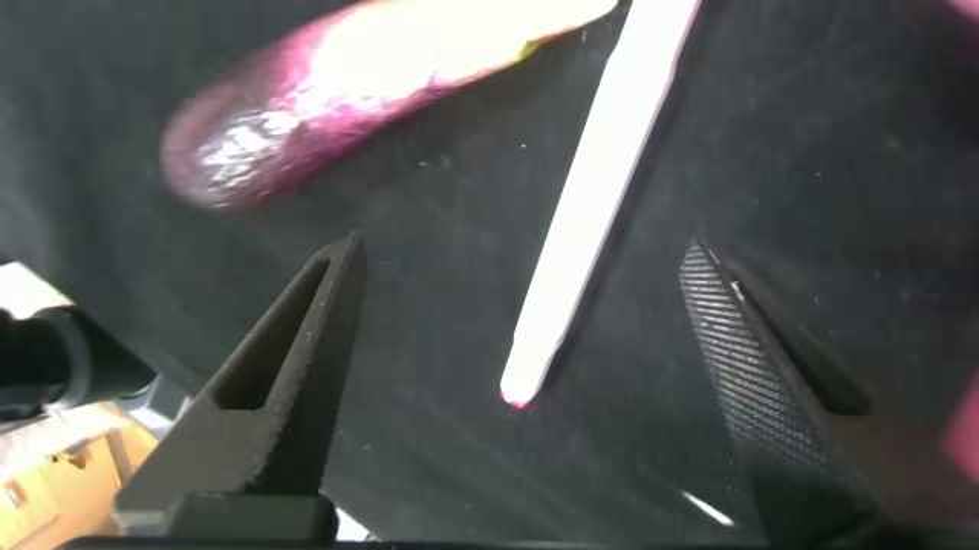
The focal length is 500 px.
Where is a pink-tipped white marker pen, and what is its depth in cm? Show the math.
Location: (589, 214)
Edges: (564, 187), (618, 207)
Size in the image = √((618 − 564)² + (207 − 187)²) = 58 px
Physical size ≈ 1.6 cm
Depth = focal length × physical size / size in the image = 500 × 1.6 / 58 = 13.8 cm
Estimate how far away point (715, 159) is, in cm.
12.4
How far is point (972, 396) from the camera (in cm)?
12.0
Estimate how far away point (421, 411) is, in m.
0.24
